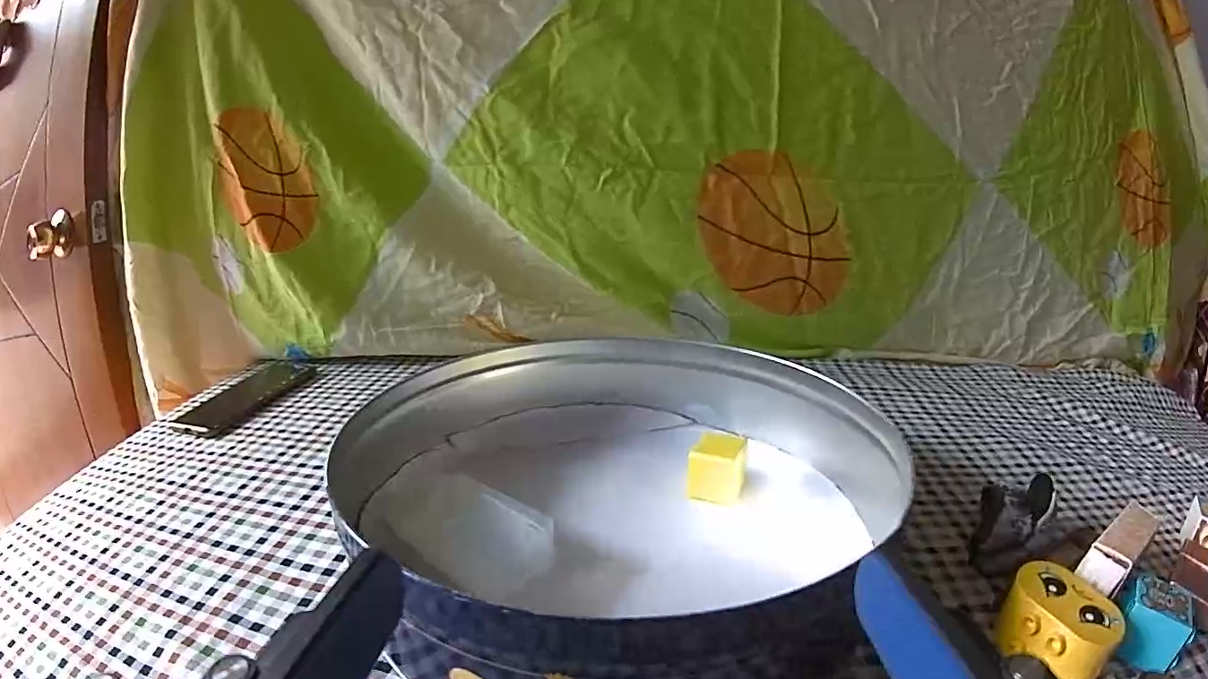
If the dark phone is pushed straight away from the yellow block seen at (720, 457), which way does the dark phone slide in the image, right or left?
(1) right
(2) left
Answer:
2
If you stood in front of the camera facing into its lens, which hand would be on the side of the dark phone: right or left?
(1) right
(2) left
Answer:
1
